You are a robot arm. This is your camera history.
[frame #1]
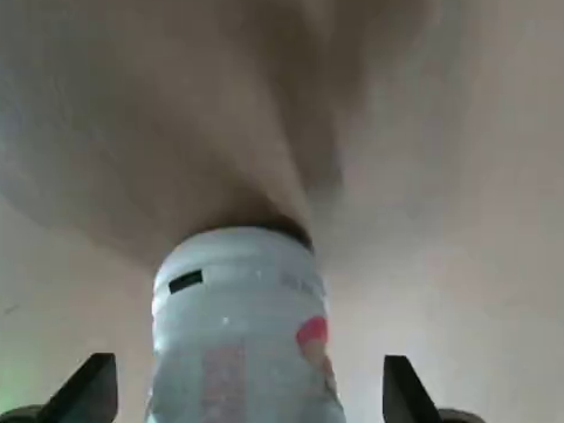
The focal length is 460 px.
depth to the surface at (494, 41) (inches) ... 4.4
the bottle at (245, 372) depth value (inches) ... 4.9
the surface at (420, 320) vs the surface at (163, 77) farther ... surface at (420, 320)
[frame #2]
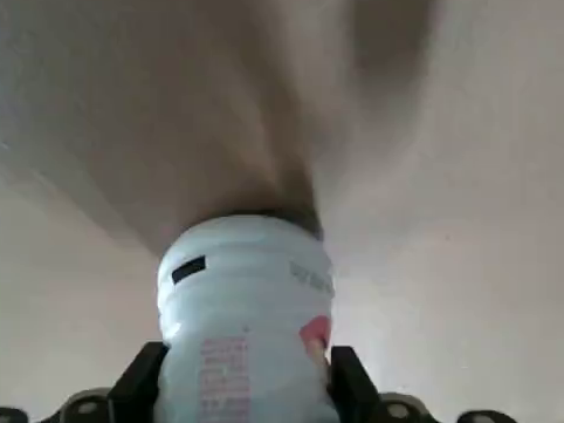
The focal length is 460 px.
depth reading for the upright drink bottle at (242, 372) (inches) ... 4.4
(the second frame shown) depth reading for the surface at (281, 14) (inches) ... 3.7
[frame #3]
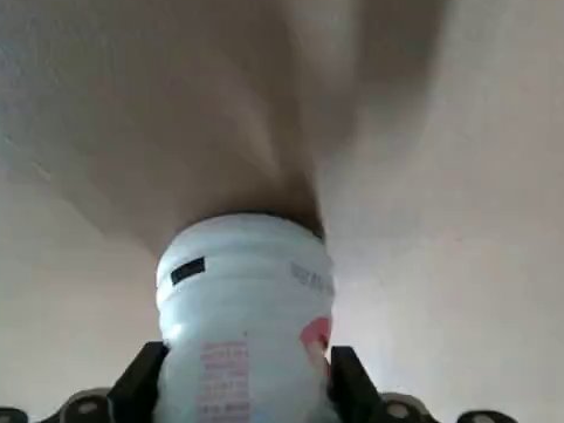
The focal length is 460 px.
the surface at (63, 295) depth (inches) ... 7.4
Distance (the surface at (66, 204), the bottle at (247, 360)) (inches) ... 2.9
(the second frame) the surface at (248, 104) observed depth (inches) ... 4.5
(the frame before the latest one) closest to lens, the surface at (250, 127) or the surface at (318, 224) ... surface at (250, 127)
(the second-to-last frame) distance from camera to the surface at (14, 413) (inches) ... 4.0
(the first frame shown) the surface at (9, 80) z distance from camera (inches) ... 4.3
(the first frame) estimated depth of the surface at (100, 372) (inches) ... 4.9
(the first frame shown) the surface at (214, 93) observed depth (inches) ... 4.6
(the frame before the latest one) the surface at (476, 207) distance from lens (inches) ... 6.2
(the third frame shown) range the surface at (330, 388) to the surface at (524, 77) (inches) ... 3.7
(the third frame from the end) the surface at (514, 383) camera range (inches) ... 13.7
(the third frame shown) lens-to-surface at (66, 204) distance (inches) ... 5.4
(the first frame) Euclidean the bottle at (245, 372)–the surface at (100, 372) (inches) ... 1.6
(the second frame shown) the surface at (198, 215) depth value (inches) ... 5.9
